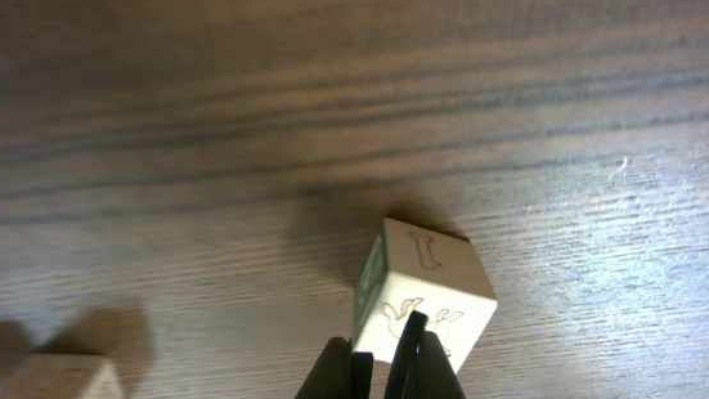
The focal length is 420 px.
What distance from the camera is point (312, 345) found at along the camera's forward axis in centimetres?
15.3

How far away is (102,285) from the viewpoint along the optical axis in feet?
0.465

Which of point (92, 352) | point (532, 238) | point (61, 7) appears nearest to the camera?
point (61, 7)

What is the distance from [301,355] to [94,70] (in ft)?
0.374

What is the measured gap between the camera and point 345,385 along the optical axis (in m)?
0.068

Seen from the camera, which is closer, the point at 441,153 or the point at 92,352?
the point at 441,153

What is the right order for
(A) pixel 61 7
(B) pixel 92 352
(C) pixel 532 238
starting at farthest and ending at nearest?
1. (B) pixel 92 352
2. (C) pixel 532 238
3. (A) pixel 61 7

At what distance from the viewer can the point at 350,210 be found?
0.424ft

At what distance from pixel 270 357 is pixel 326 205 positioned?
6.7 cm

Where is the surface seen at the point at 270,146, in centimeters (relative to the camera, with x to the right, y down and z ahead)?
(-2.4, -1.5, 12.1)

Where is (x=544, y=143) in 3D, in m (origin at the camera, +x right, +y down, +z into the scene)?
(0.055, -0.016, 0.120)

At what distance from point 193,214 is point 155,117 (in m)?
0.031

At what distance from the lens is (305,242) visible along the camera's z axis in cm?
13.4

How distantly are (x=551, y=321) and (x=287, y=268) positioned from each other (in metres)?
0.095

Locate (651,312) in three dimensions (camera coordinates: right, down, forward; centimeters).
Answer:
(10.5, 4.0, 14.5)

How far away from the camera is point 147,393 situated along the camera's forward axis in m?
0.164

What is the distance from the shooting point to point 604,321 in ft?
0.483

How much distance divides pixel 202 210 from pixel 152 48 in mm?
48

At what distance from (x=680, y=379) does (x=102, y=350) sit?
222mm

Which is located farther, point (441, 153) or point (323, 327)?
point (323, 327)

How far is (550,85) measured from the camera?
0.113 m

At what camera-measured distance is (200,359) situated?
0.156 metres

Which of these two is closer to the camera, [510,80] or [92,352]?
[510,80]
